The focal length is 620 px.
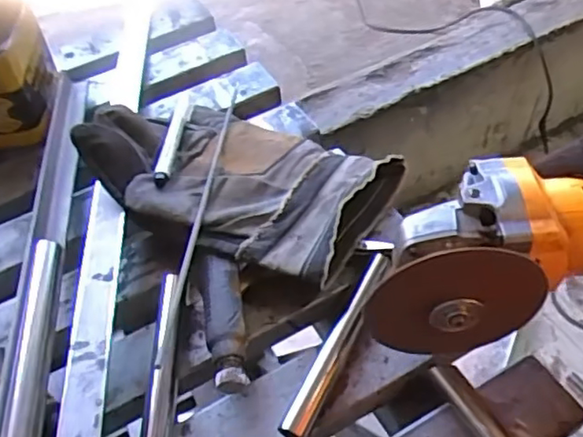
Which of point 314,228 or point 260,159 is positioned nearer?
point 314,228

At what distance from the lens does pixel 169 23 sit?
67.7 cm

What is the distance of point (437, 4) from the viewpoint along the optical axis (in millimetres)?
1811

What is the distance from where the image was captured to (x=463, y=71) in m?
1.38

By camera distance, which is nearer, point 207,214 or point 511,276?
point 511,276

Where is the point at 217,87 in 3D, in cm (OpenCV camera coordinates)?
(-7.1, -12.5, 59.3)

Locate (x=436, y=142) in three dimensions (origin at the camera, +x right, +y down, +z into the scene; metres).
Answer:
(0.350, -0.184, 1.497)

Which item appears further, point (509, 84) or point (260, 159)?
point (509, 84)

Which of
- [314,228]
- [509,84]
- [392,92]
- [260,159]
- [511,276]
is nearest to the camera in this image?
[511,276]

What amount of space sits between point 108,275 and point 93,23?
1.63 m

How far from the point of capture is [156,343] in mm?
416

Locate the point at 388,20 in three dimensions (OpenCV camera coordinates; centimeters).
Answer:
(27.1, -55.6, 173.5)

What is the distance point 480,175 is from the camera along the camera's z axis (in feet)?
1.19

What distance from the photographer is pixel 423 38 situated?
1659mm

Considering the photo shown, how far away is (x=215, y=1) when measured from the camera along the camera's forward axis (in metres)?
1.84

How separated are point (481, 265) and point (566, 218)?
0.230 ft

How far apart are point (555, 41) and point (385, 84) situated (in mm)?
464

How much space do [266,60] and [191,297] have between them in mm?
1336

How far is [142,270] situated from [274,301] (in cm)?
10.3

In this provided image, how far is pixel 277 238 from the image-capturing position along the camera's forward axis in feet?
1.39

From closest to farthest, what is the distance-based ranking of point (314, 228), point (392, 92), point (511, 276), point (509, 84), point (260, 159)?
point (511, 276) < point (314, 228) < point (260, 159) < point (392, 92) < point (509, 84)

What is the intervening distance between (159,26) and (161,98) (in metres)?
0.14

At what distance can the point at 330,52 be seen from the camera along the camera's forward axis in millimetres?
1668
